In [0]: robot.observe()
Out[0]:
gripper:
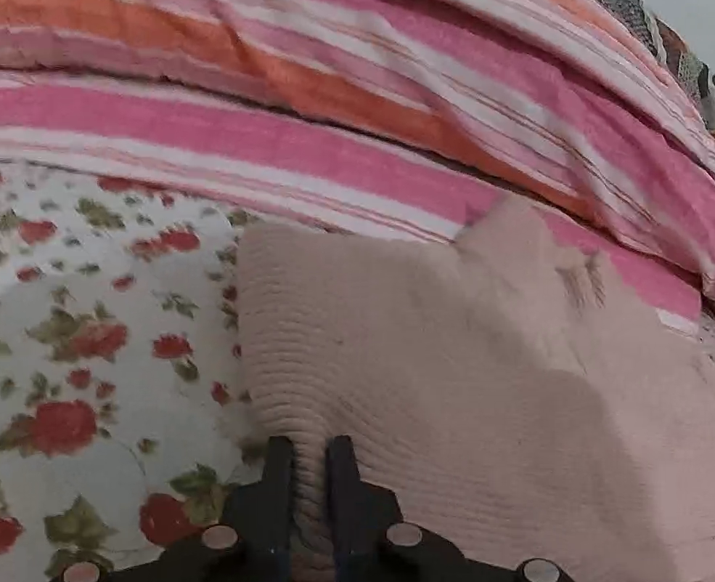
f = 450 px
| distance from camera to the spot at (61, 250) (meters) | 0.166 |
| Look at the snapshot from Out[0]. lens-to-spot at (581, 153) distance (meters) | 0.302 |
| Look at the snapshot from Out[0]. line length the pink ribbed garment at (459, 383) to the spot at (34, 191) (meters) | 0.232 |
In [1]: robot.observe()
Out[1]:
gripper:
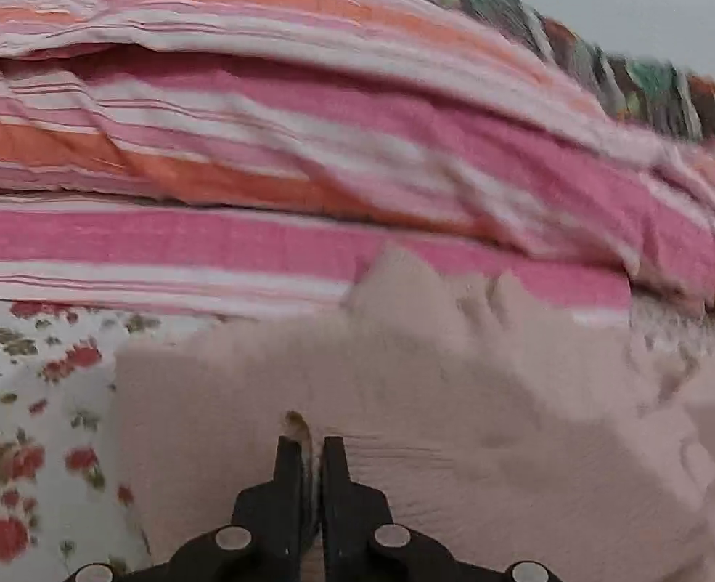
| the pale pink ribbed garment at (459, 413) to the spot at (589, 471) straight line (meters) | 0.076 |
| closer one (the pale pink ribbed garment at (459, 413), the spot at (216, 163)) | pale pink ribbed garment at (459, 413) |
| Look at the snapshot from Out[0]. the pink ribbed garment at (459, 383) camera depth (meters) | 0.171 |
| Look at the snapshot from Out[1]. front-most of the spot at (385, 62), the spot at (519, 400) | spot at (519, 400) |
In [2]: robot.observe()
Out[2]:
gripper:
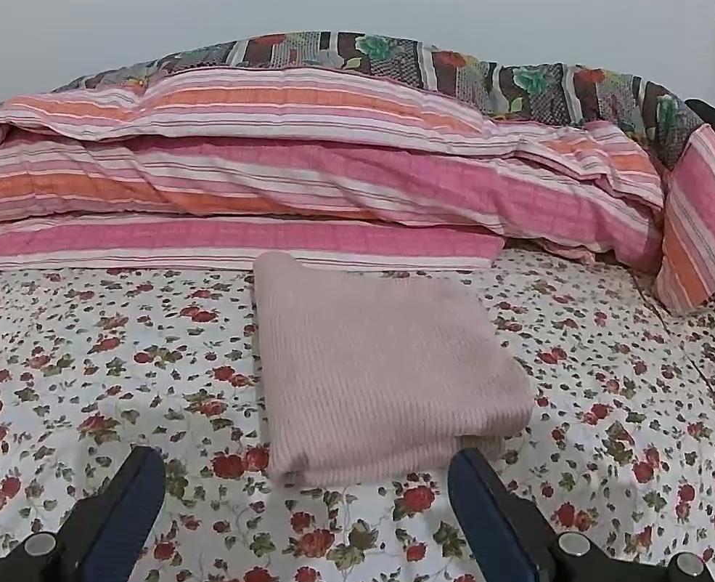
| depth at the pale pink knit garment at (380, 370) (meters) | 0.310 |
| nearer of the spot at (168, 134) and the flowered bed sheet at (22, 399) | flowered bed sheet at (22, 399) |
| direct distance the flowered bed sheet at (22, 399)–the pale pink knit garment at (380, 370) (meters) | 0.307 |
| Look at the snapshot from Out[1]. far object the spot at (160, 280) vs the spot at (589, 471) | spot at (160, 280) |
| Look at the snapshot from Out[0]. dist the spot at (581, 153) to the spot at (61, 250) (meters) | 0.343 |
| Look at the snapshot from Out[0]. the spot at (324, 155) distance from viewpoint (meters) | 0.287 |
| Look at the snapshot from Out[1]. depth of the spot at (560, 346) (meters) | 0.294 |
